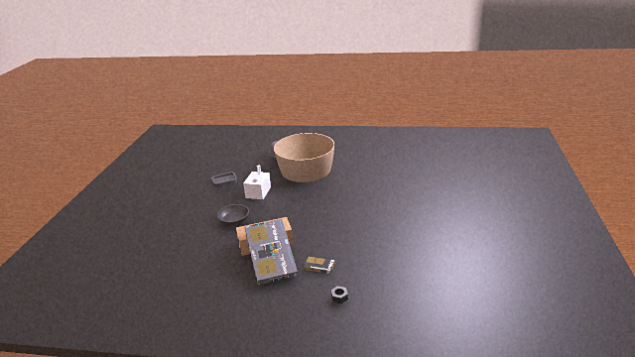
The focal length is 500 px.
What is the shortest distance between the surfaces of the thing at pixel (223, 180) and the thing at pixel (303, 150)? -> 13.1cm
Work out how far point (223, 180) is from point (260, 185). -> 17.4cm
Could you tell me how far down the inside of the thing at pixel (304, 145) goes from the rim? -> 8.0cm
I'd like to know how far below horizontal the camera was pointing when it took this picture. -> 30 degrees
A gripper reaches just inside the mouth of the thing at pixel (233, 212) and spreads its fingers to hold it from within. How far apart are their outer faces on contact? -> 7.8cm
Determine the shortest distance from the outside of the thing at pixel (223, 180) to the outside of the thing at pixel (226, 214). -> 14.4cm
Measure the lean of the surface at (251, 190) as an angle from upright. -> 0 degrees
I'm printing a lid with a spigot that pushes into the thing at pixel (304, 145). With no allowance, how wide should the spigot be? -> 17.9cm
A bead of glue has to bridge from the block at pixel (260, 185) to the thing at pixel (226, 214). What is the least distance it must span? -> 6.1cm
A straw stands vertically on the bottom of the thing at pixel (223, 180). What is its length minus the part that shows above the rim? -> 0.8cm
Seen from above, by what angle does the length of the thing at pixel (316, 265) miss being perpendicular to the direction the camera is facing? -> 17 degrees
